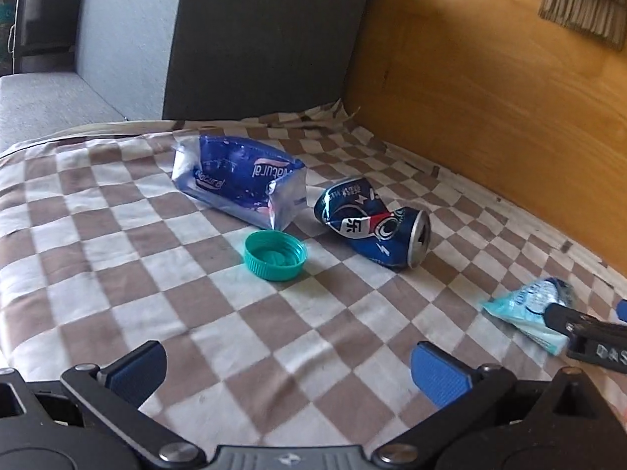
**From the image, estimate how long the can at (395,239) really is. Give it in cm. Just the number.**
11.0

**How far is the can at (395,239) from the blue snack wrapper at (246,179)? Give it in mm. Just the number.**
149

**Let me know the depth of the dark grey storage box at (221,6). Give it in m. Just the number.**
0.395

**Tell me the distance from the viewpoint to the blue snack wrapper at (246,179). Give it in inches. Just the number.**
13.6

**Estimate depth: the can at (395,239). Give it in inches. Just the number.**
11.9

